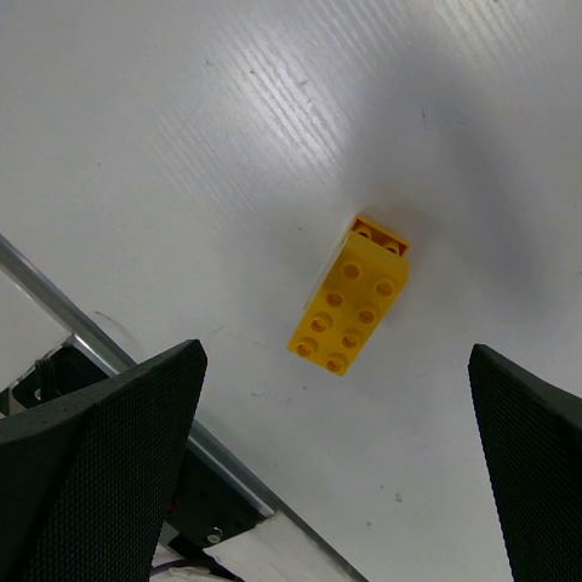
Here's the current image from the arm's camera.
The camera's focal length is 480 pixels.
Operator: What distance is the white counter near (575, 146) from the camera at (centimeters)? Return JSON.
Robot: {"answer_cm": 22.4}
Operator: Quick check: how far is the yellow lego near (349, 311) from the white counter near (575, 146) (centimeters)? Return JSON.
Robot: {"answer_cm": 13.3}
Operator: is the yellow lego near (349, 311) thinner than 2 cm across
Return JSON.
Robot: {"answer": false}
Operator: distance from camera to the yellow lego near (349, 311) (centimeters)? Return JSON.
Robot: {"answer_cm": 21.5}
